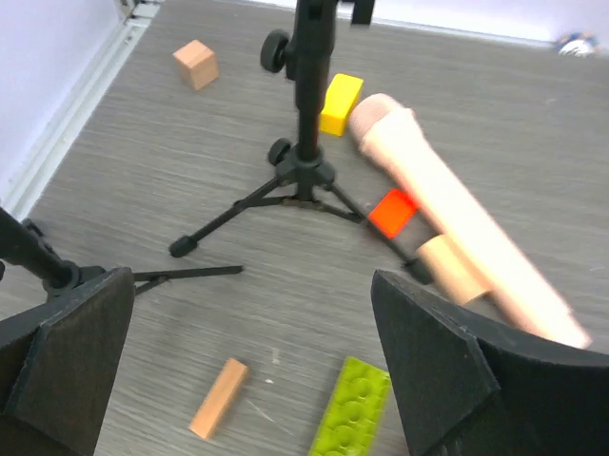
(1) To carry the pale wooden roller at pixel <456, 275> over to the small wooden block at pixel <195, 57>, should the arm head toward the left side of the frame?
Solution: yes
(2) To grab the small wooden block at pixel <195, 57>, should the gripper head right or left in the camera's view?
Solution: left
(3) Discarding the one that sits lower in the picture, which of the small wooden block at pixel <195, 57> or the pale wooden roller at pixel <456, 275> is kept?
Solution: the small wooden block
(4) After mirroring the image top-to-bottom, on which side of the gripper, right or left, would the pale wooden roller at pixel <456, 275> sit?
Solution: right
